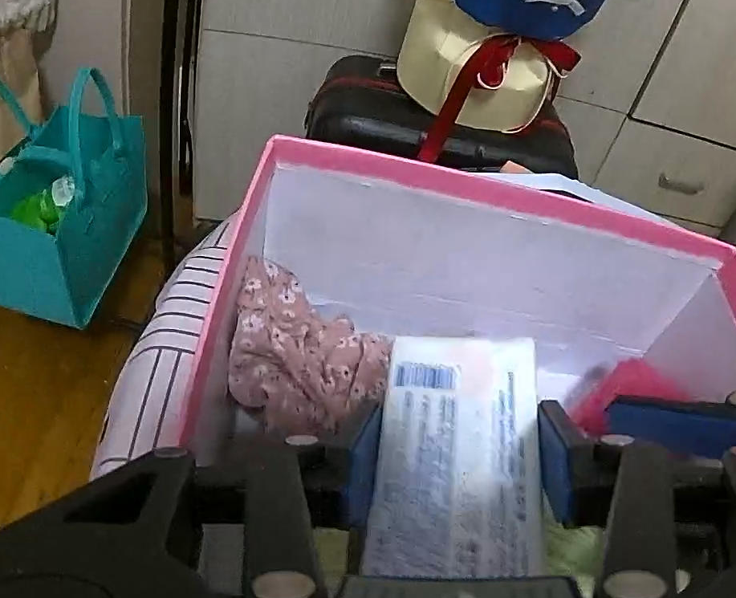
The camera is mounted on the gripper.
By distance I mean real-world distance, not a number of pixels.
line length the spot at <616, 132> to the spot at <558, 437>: 949 mm
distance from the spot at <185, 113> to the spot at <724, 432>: 982 mm
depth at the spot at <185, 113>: 967 mm
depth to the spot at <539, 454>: 131 mm
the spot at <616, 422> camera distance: 188 mm
